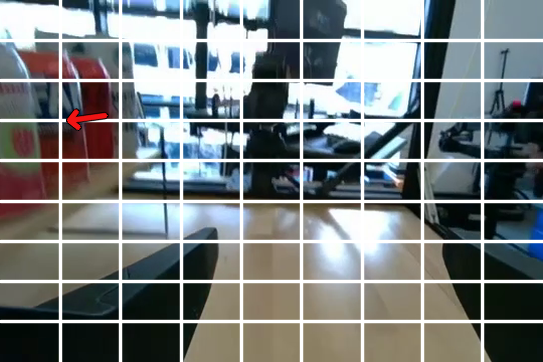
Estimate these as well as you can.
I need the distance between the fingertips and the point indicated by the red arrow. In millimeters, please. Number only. 281
